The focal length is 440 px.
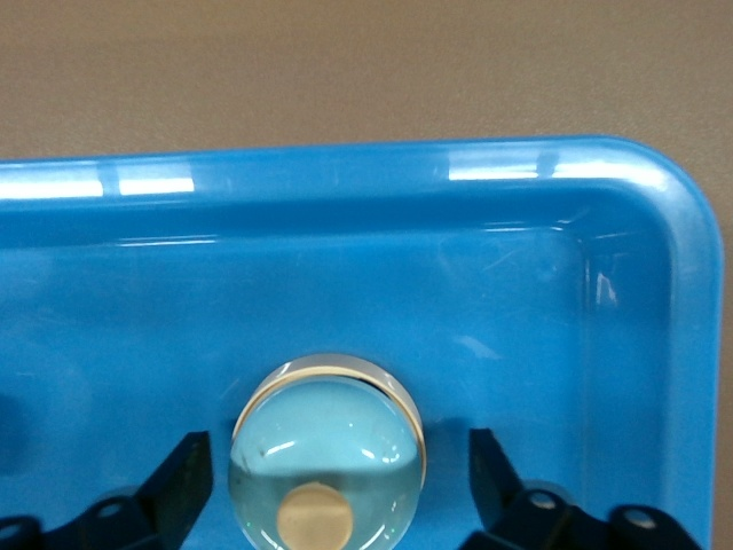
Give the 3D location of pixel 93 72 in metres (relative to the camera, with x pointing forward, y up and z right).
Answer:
(0.146, 0.068, -0.092)

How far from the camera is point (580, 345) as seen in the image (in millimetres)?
149

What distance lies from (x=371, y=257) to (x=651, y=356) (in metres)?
0.089

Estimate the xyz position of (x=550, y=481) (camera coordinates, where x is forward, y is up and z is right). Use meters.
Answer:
(0.154, -0.072, 0.064)

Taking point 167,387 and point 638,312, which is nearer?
point 638,312

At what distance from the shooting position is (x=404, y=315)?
150 millimetres

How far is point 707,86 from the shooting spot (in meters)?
0.143

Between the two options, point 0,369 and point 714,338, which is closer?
point 714,338

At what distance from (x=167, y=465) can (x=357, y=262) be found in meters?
0.082

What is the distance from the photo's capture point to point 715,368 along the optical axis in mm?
121

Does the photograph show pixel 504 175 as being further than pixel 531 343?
No

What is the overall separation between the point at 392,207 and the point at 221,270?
0.063m

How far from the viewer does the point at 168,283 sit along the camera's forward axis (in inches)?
5.90

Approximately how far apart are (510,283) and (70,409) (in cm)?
15.9

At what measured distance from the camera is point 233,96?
146 mm

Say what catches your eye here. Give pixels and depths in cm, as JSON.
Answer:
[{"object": "blue bell", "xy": [326, 449], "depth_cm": 11.8}]

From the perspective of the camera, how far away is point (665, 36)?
142 mm

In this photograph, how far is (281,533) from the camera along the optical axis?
0.112 meters
